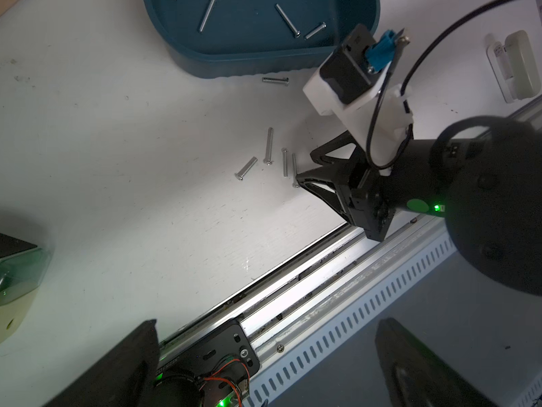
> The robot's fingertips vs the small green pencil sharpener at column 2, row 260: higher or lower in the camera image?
The robot's fingertips are lower in the camera image.
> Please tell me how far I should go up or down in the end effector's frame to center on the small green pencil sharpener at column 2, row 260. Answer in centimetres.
You'd move 3.3 centimetres down.
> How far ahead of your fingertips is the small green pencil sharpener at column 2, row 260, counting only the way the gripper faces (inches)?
3.1 inches more.
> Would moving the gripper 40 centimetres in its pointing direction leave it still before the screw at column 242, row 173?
no
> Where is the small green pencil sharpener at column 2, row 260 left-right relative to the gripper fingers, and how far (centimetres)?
Close to 21.3 centimetres left.
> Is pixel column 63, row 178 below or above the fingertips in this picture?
In the picture, pixel column 63, row 178 is above the fingertips.
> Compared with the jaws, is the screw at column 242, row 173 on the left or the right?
Going by the photo, left.
